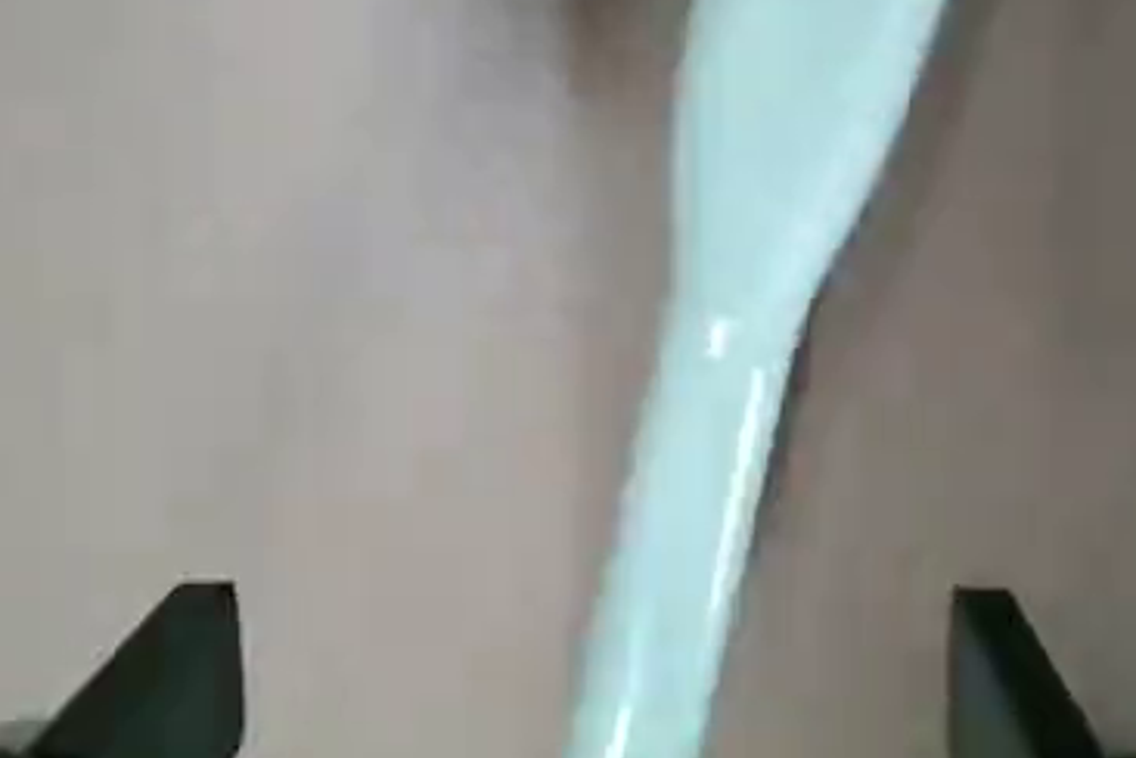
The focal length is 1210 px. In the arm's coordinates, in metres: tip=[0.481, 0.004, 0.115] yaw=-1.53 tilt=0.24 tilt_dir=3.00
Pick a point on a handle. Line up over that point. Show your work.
Handle: at (727, 386)
Going straight down, the gripper lands at: (643, 364)
Offset right in the image ≈ 0.015 m
Offset up in the image ≈ 0.000 m
Image right, in the arm's axes = (cos(yaw), sin(yaw)) = (cos(-1.53), sin(-1.53)) = (0.041, -0.999)
Image up, in the arm's axes = (-sin(yaw), cos(yaw)) = (0.999, 0.041)
Move = offset right · image right + offset up · image up = 0.015 · (0.041, -0.999) + 0.000 · (0.999, 0.041) = (0.001, -0.015) m
Goal = tip + move = (0.481, 0.004) + (0.001, -0.015) = (0.482, -0.011) m
Distance to move = √(0.001² + (-0.015)²) = 0.015 m
Lined up already (within 0.02 m)? 0.015 < 0.02, so yes
